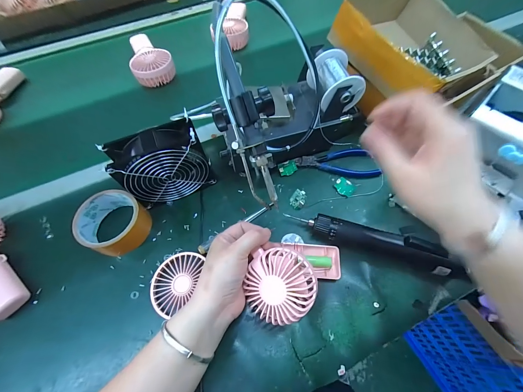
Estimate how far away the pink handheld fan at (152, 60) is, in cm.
55.1
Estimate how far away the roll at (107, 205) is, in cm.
36.1
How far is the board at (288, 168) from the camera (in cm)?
41.6
